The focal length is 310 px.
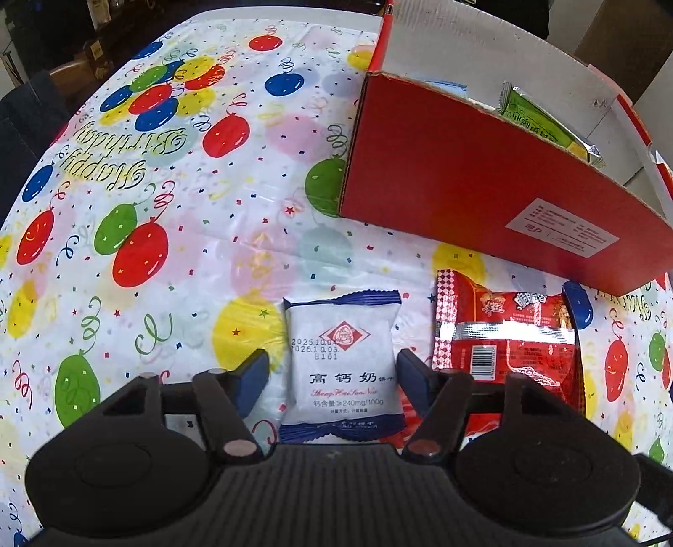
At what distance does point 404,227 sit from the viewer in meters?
0.200

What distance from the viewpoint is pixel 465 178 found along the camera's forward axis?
0.144 m

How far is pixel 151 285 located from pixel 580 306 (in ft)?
1.038

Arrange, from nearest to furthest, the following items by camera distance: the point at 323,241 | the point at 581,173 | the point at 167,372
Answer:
the point at 581,173
the point at 167,372
the point at 323,241

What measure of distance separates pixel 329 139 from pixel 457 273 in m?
0.141

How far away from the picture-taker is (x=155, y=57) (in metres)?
0.283

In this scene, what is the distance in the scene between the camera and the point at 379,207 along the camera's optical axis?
0.186m

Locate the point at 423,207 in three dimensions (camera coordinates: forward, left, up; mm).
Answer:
(177, -53, 43)

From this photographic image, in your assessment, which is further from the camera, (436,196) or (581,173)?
(436,196)

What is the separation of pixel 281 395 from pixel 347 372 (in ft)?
0.127

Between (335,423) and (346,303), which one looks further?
(346,303)

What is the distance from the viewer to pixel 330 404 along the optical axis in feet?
0.482

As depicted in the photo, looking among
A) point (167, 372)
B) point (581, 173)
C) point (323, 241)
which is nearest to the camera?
point (581, 173)

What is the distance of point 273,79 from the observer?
264 mm

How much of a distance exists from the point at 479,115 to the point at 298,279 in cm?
13.1

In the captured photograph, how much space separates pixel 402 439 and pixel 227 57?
0.398 metres

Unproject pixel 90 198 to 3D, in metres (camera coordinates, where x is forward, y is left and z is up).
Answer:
(0.194, 0.198, 0.067)

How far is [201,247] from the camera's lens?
0.614 ft

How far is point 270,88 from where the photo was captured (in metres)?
0.257

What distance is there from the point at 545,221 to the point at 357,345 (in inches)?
5.21

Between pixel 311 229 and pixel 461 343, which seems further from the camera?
pixel 311 229

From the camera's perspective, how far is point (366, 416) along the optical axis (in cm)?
14.7

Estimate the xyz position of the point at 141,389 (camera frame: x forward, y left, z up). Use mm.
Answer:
(84, 62, -35)
